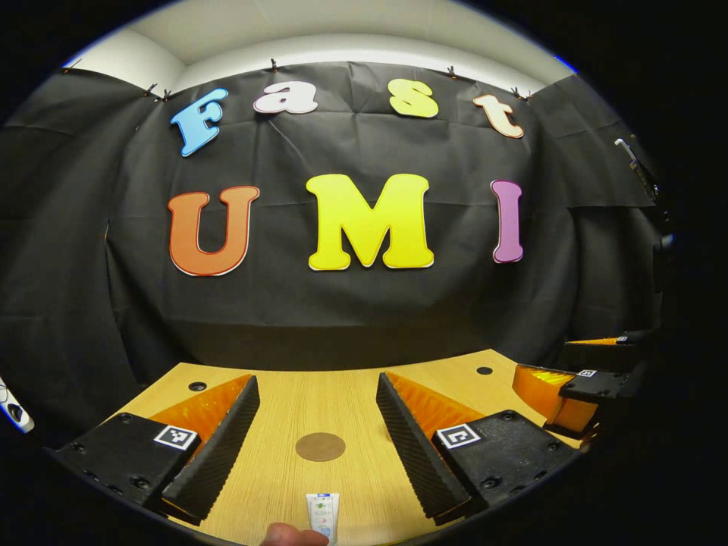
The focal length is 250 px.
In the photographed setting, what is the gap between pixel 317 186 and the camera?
1.977 feet

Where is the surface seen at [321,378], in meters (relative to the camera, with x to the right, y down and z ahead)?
(-0.100, 0.304, 0.551)

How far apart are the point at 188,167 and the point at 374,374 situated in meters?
0.919

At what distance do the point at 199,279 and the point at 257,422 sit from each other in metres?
0.452

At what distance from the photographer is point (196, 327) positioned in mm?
528

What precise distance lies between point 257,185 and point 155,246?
379 millimetres

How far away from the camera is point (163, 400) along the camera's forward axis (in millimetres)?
315

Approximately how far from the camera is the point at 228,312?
554 millimetres

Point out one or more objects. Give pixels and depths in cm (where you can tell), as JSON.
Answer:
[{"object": "toothpaste", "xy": [322, 515]}, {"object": "round brown coaster", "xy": [320, 447], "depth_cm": 30.1}, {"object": "wooden counter", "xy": [287, 409], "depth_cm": 40.2}]

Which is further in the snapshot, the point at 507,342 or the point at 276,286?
the point at 507,342

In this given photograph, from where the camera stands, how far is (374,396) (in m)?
0.474

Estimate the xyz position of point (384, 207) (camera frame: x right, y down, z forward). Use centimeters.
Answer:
(5.8, -19.8, 62.1)

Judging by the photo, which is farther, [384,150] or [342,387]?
[384,150]

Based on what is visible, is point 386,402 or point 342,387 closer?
point 386,402

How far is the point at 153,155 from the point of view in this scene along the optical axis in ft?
1.611

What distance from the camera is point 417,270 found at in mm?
633

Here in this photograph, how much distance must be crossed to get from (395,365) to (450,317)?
21.7 cm

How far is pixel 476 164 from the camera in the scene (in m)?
0.671
